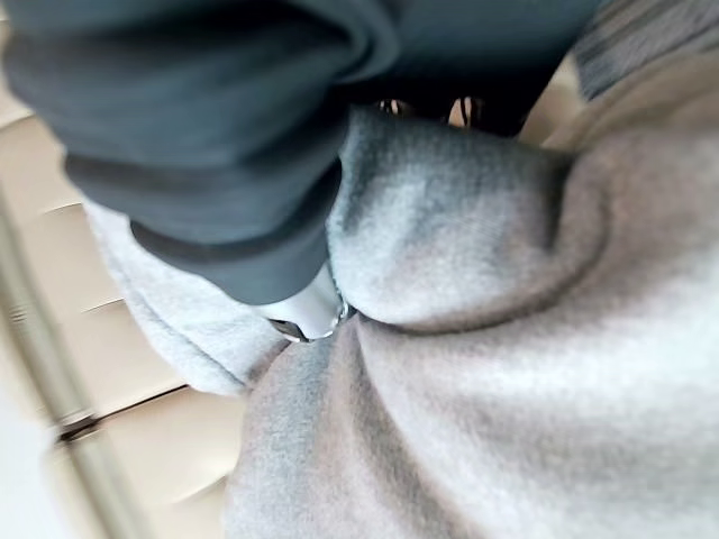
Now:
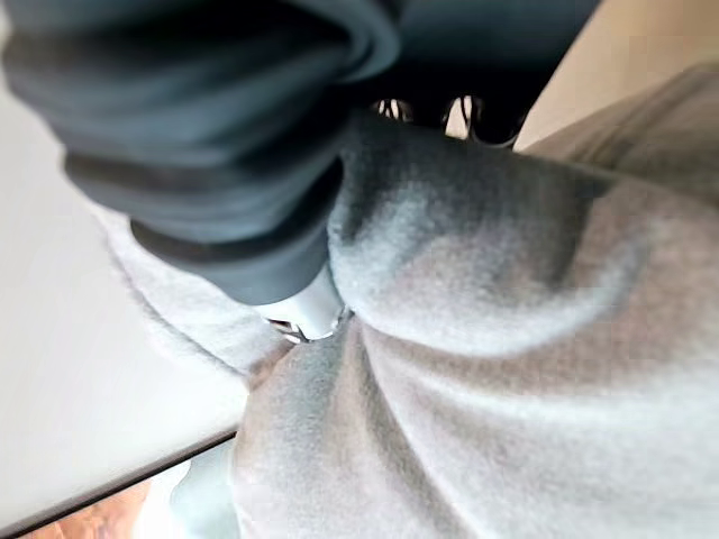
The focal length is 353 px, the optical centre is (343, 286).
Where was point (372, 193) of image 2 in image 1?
moved
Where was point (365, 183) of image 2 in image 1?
moved
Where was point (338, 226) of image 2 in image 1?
moved
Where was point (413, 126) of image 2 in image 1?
on the gripper
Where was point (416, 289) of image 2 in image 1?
moved
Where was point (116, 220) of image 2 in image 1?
on the gripper
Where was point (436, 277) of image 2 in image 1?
moved
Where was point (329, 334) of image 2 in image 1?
moved
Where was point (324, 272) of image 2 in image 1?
moved
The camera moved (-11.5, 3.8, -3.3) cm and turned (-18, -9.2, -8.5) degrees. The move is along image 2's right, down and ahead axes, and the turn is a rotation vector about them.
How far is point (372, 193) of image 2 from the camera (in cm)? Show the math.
Same point in image 1: it moved, so can't triangulate
Estimated depth ~ 7.8 cm
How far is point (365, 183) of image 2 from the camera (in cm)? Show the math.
Same point in image 1: it moved, so can't triangulate
Estimated depth ~ 7.8 cm
